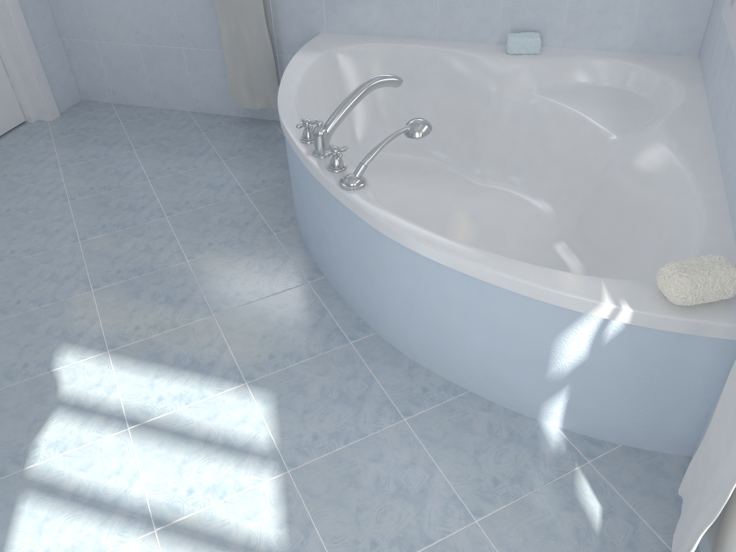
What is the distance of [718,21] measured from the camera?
2.16 meters

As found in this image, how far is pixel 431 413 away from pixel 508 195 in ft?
3.66

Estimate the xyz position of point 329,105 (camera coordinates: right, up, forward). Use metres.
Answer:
(-0.16, 0.71, 2.66)

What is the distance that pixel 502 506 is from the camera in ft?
4.89

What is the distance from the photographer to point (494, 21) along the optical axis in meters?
2.57

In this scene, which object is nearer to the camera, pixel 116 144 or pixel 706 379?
pixel 706 379

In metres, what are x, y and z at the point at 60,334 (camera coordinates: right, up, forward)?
(-0.98, -0.19, 2.02)

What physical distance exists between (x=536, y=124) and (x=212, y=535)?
183 cm

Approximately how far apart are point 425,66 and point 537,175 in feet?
2.20

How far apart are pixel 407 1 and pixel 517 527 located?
2082 millimetres

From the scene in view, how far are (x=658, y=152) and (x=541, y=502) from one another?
1099 mm

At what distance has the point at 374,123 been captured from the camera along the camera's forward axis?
9.11 feet

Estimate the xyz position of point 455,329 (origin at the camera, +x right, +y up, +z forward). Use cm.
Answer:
(23, -14, 167)

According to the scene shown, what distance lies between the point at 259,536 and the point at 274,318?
0.74 m

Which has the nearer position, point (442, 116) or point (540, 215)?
point (540, 215)

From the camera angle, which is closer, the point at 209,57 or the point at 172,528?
the point at 172,528

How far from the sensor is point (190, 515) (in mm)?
1510

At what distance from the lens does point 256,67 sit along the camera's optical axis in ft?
9.72

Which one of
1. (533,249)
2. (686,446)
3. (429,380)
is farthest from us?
(533,249)

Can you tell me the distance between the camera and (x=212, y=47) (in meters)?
3.05

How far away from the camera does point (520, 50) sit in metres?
2.51

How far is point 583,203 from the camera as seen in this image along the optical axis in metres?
2.22

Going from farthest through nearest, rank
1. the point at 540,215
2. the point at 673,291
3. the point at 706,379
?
the point at 540,215, the point at 706,379, the point at 673,291
